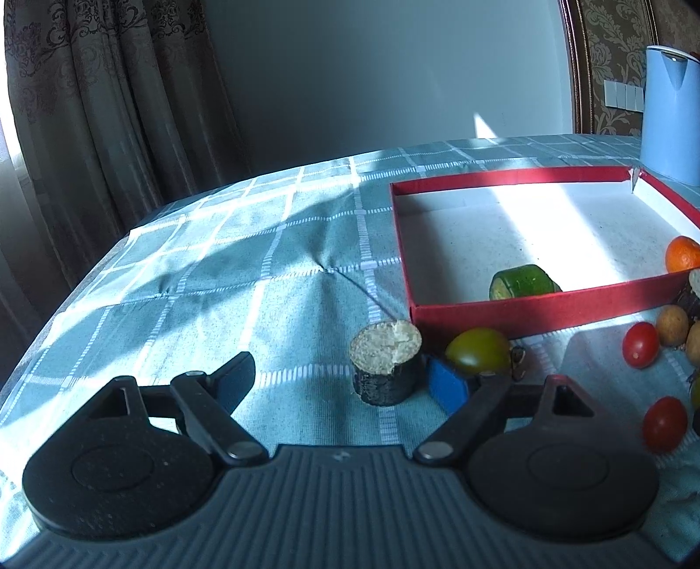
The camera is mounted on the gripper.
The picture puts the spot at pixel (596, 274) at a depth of 7.4 inches.
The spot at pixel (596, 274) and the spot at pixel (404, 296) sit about 6.0 inches from each other.
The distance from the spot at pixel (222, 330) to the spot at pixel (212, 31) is 49.7 inches.
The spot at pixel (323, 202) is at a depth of 15.3 inches.
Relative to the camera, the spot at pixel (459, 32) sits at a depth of 30.3 inches.
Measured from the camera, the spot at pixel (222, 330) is 8.9 inches away.
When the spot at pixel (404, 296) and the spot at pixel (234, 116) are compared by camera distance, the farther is the spot at pixel (234, 116).
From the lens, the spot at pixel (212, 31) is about 36.0 inches away.
